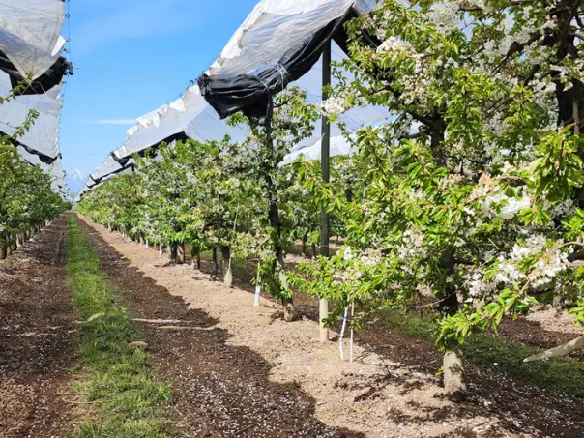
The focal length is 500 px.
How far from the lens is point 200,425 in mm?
9406

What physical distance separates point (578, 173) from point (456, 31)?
2.82 metres

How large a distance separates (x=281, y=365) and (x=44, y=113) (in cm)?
2005

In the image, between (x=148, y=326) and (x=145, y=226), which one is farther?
(x=145, y=226)

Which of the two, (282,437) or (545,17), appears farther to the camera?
(282,437)

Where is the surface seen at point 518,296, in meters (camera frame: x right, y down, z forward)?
(1.89, 0.64, 4.01)

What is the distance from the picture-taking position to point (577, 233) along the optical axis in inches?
164

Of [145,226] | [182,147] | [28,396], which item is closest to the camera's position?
[28,396]

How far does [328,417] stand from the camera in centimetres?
971

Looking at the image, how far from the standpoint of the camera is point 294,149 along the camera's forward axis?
60.2 feet

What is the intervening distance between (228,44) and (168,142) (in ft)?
45.5

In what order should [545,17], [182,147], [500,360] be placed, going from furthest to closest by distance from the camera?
[182,147], [500,360], [545,17]

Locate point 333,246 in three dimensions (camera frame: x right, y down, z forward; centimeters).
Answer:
(371, 240, 4371)

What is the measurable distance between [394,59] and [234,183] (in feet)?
35.4

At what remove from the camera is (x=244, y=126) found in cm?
1803

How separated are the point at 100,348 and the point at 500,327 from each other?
1384cm

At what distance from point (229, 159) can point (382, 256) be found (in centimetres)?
1276

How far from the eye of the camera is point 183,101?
1042 inches

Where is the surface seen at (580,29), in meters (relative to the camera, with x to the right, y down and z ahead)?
(3.42, -2.24, 5.70)

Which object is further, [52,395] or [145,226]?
[145,226]

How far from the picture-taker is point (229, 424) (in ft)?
31.2

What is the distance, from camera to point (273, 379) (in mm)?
11921

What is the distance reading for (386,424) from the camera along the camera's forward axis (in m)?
9.16
